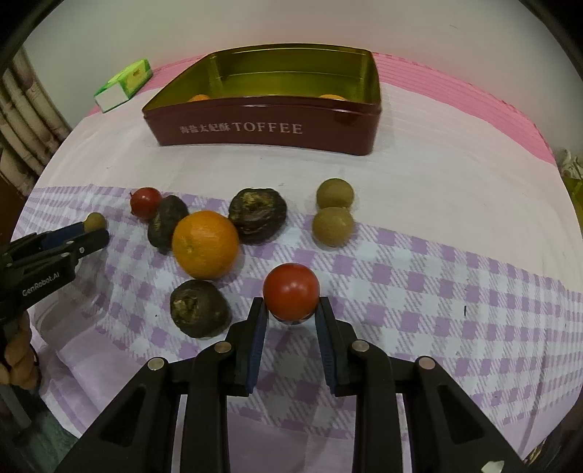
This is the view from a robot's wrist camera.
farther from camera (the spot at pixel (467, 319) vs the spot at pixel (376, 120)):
The spot at pixel (376, 120)
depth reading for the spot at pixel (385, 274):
0.133 meters
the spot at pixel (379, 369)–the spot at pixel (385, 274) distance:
0.079 meters
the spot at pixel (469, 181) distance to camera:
0.160 meters
